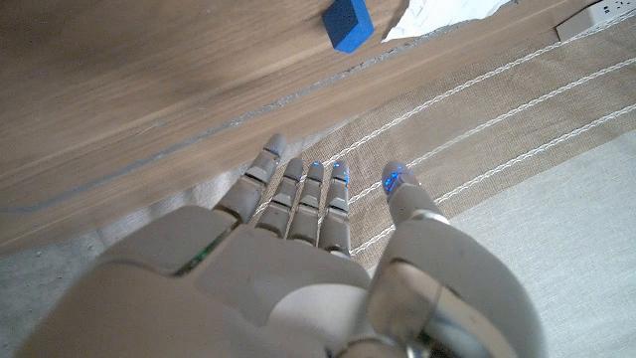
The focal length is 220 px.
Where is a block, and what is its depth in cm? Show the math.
Pixel: (347, 24)
Endpoints: (327, 32), (370, 16)
Apparent size = sqrt((370 - 327)**2 + (32 - 16)**2) = 46 px
Physical size ~ 3.3 cm
Depth = focal length * physical size / apparent size = 220 * 3.3 / 46 = 15.8 cm
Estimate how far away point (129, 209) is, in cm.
47.6
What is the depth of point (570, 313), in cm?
55.2
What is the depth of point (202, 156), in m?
0.36
